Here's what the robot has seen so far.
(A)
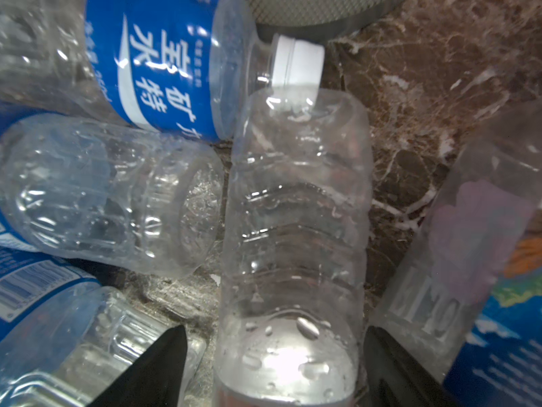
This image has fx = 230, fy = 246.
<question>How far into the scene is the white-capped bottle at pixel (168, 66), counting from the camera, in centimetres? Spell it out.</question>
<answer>Eight centimetres.</answer>
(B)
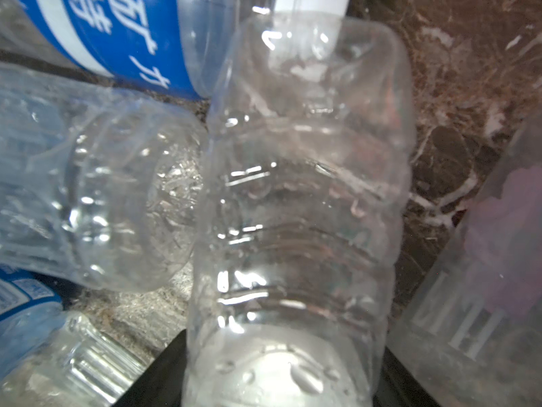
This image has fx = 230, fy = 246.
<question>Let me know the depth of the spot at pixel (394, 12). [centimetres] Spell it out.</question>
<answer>Eleven centimetres.</answer>
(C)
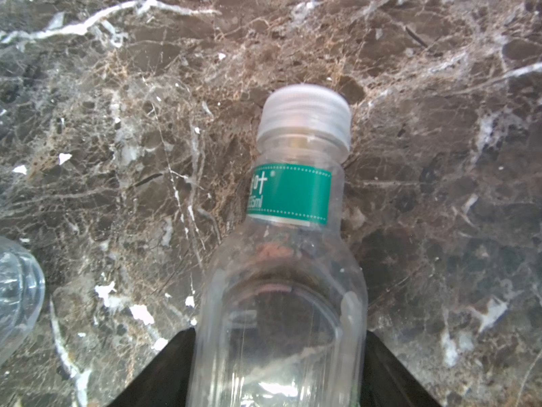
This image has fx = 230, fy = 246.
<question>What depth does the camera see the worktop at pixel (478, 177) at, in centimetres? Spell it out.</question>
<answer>Thirteen centimetres.</answer>
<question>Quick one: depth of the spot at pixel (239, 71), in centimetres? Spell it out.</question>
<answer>Fourteen centimetres.</answer>
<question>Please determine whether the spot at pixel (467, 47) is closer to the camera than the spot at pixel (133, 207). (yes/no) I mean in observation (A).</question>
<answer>No.</answer>
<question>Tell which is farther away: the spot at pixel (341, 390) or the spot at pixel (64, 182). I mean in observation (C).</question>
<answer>The spot at pixel (64, 182).</answer>
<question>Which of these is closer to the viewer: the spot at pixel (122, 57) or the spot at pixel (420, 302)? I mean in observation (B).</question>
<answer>The spot at pixel (122, 57).</answer>
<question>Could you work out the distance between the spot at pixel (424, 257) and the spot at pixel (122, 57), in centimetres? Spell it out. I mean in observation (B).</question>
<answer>Fifteen centimetres.</answer>
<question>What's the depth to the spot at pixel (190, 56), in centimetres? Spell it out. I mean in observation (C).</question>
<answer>Fourteen centimetres.</answer>
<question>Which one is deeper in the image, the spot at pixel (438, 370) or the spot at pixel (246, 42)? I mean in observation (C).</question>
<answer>The spot at pixel (246, 42).</answer>
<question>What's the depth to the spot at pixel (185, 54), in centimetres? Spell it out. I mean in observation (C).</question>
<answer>Fourteen centimetres.</answer>
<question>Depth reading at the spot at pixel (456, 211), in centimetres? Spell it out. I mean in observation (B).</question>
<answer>Eleven centimetres.</answer>
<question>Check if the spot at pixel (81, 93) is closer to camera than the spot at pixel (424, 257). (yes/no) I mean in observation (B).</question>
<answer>Yes.</answer>
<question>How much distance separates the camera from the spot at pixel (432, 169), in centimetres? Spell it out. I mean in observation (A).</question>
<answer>Fourteen centimetres.</answer>
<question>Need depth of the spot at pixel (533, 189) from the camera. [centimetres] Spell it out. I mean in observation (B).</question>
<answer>Eleven centimetres.</answer>
